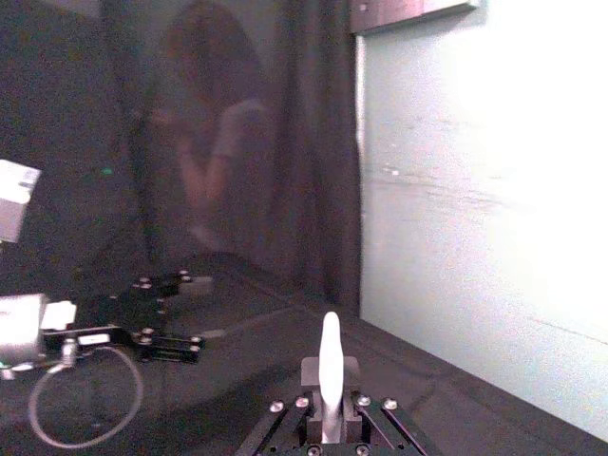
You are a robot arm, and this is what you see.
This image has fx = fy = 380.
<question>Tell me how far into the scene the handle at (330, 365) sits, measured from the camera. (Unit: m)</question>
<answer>Roughly 0.140m.</answer>
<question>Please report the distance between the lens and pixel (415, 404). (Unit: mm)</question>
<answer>395mm or so.</answer>
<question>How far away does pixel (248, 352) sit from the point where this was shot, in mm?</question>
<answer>Depth: 490mm.</answer>
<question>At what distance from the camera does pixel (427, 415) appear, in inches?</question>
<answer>Close to 14.9in.</answer>
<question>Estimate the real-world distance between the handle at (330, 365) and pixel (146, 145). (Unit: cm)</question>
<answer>I get 71.2cm.</answer>
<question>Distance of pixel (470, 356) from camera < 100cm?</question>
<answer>Yes.</answer>
